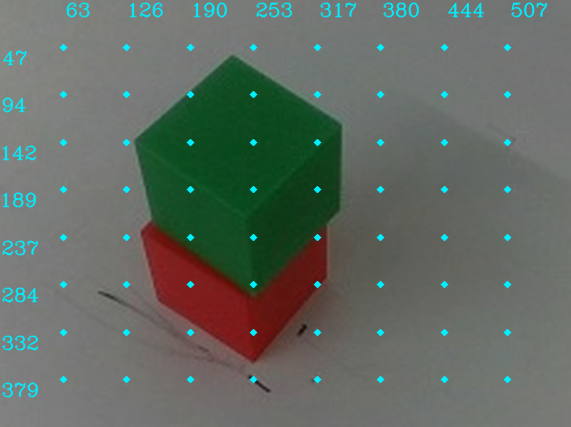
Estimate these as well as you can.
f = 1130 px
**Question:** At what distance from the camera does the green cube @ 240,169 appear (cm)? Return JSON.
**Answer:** {"estimate_cm": 37.1}

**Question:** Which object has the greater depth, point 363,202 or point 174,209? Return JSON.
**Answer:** {"estimate": "point 363,202"}

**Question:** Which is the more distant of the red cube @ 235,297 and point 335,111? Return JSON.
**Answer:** {"estimate": "point 335,111"}

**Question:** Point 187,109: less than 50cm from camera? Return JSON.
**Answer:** {"estimate": true}

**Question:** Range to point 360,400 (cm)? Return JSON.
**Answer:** {"estimate_cm": 43.3}

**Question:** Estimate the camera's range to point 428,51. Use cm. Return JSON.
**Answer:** {"estimate_cm": 54.5}

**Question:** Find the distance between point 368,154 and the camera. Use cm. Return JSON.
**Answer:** {"estimate_cm": 50.7}

